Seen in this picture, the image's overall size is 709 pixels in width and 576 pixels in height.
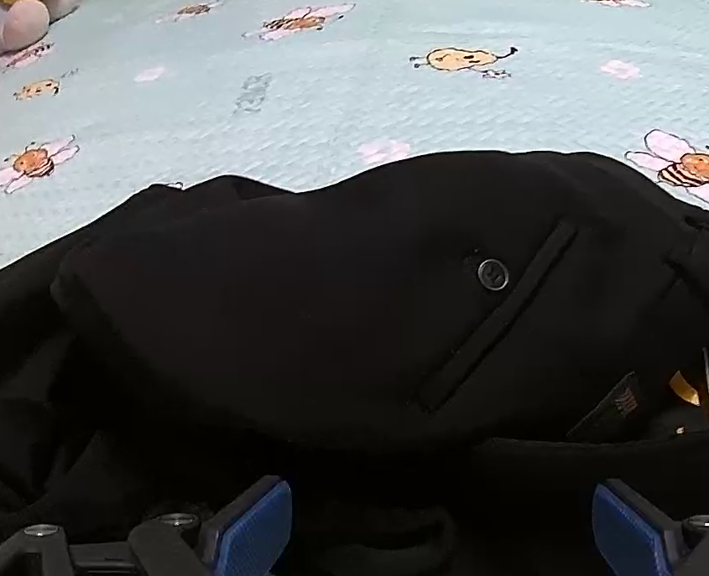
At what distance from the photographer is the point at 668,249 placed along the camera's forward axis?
1.099 feet

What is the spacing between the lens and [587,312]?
0.30 meters

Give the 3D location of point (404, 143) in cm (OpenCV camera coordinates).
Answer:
(4.8, -14.9, 63.1)

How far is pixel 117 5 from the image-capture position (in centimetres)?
137.8

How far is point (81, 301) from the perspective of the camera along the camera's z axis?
28.0cm

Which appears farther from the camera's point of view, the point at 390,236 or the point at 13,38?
the point at 13,38

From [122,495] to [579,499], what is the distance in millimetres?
231

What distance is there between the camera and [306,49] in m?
0.88

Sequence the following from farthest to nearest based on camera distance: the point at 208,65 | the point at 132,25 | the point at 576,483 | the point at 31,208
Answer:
the point at 132,25, the point at 208,65, the point at 31,208, the point at 576,483

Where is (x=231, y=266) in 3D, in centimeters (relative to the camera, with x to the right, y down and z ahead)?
(-5.7, -1.1, 28.7)

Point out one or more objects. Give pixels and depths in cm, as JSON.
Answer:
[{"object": "trousers", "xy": [361, 345], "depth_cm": 27.4}]

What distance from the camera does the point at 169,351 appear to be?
0.26 m

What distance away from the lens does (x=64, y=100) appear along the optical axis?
91.5 cm

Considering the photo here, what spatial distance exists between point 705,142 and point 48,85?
40.98 inches

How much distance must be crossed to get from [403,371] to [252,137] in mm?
488

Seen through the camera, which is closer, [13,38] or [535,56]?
[535,56]

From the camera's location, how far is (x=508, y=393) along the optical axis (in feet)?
0.93

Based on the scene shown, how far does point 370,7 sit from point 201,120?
0.42 meters
